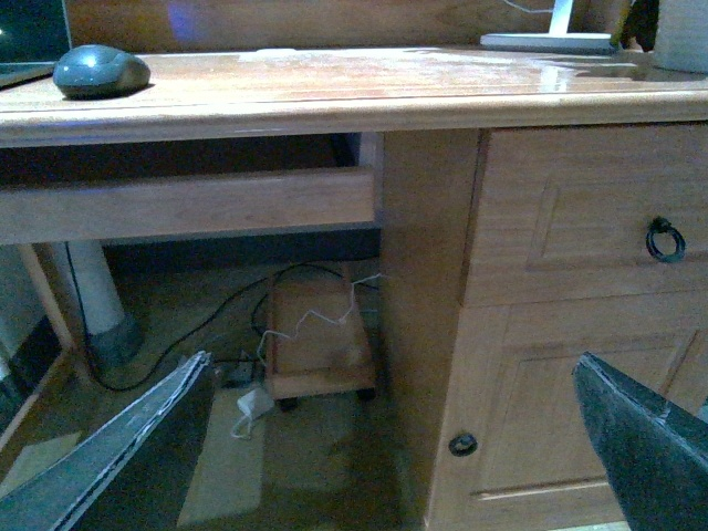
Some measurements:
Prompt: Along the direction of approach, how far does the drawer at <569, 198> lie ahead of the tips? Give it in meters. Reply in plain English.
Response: 0.323 m along the approach axis.

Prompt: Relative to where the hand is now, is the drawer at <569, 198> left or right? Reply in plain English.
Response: I'd say right.

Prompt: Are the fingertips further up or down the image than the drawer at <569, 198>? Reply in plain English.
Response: The fingertips are further down in the image.

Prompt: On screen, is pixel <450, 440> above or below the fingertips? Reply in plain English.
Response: Pixel <450, 440> appears below the fingertips in the photo.

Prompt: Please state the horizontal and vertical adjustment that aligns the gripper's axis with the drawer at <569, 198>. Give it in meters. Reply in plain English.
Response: The gripper should go 0.196 m right and 0.080 m down.

